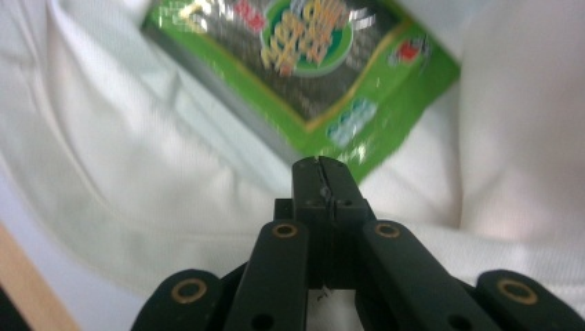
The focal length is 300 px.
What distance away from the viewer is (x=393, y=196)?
16.2cm

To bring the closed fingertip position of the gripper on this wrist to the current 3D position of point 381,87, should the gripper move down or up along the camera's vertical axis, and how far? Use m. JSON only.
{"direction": "up", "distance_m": 0.048}

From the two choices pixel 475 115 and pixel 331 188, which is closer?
pixel 331 188

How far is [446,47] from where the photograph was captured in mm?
155

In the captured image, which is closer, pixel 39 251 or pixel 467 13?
pixel 467 13

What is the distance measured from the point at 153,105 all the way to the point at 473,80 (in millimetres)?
151

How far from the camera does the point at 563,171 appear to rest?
120mm

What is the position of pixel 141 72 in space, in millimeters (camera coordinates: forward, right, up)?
(144, -72, 45)

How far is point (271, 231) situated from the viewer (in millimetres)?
73

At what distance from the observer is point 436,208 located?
0.528ft

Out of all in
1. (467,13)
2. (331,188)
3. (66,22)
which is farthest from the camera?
(467,13)

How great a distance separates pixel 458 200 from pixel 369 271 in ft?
0.39

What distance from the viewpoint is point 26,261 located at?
169 mm

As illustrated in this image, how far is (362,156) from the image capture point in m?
0.15

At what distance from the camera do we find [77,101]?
0.400 ft

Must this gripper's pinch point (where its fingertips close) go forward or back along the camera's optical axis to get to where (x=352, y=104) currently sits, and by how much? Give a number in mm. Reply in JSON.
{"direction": "forward", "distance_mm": 38}

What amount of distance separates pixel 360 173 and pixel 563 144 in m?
0.08

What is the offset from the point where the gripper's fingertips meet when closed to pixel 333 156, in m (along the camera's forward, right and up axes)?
(0.032, 0.011, 0.013)

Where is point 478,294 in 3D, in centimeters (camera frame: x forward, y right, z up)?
(5.8, 3.6, -2.5)

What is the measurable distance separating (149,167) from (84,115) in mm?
35

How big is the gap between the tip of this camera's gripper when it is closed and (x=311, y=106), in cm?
5.4

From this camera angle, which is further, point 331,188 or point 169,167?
point 169,167

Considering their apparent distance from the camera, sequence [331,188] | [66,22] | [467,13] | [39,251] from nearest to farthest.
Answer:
1. [331,188]
2. [66,22]
3. [467,13]
4. [39,251]

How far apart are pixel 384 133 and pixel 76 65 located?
14.2 cm

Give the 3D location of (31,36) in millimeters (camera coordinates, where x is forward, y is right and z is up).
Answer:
(117, -102, 51)

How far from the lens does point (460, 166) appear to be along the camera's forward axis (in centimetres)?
16.3

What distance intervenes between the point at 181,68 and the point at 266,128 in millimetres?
64
